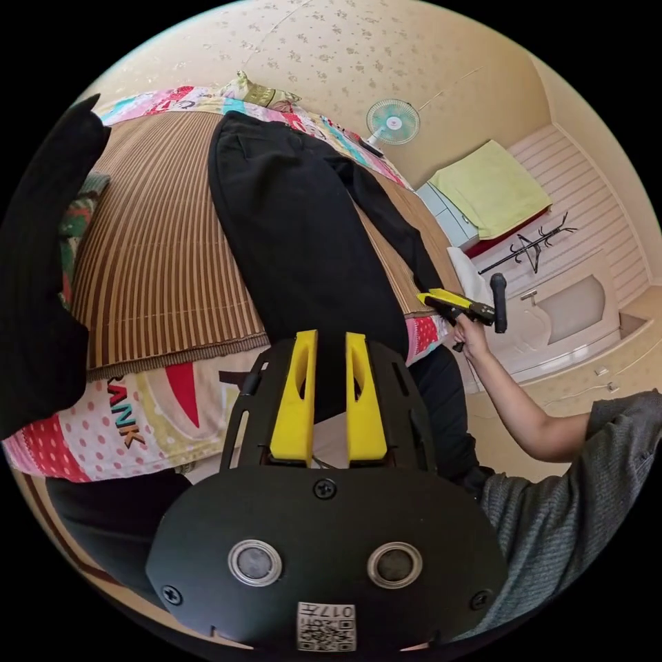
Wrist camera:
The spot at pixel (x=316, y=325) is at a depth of 284 mm.
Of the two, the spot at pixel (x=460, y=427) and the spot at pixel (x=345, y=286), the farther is the spot at pixel (x=460, y=427).
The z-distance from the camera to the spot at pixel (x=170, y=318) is 182 mm.
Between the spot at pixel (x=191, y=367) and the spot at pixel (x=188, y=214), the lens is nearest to the spot at pixel (x=191, y=367).
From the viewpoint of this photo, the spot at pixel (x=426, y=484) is 46 mm away.
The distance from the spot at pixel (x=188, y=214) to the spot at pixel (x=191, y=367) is 253 mm.
